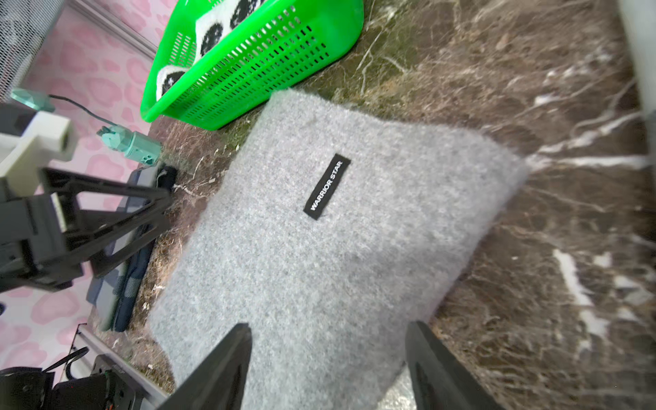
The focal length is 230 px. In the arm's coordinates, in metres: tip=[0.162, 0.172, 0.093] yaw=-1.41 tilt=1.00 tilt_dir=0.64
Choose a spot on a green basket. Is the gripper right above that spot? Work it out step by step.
Green basket: pixel (295, 36)
Where the gripper would land: (389, 326)
Gap right in the image: about -0.054 m
Gap up in the image: about 0.241 m
Image right, in the arm's axes = (cos(yaw), sin(yaw)) = (cos(-1.41), sin(-1.41)) = (0.160, -0.987)
Image up, in the arm's axes = (-sin(yaw), cos(yaw)) = (0.987, 0.160)
Move = gap right * image right + gap up * image up = -0.054 * (0.160, -0.987) + 0.241 * (0.987, 0.160) = (0.229, 0.092) m
Target = tip + move = (0.162, 0.172) + (0.229, 0.092) = (0.391, 0.264) m
Distance to move = sqrt(0.229^2 + 0.092^2) = 0.247 m
Lined up (within 0.02 m)? 0.247 >= 0.02, so no
